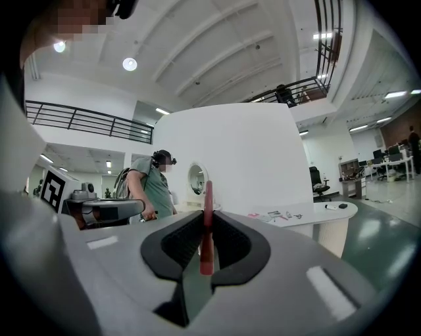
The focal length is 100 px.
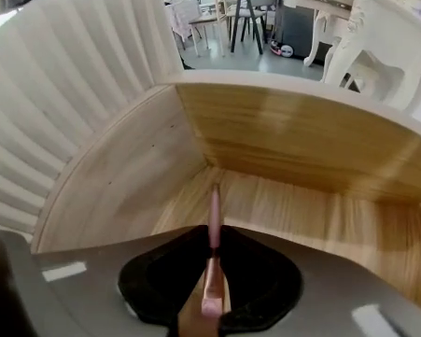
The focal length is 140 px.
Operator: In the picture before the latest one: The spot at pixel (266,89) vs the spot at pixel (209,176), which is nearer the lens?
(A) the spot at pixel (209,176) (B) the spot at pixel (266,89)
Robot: (A)
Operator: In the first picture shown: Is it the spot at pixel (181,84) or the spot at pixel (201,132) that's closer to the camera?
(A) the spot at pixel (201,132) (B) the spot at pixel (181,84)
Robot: (A)
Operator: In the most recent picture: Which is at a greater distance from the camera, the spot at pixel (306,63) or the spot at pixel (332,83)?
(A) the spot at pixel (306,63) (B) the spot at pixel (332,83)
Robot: (A)
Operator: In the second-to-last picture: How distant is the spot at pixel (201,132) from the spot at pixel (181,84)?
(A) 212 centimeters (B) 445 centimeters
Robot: (B)
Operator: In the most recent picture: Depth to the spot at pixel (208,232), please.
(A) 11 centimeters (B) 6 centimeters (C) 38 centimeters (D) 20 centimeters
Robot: (A)
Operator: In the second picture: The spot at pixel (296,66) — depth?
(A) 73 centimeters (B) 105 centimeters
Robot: (B)
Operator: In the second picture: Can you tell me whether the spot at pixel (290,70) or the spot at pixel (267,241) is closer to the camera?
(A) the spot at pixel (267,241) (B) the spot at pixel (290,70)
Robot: (A)
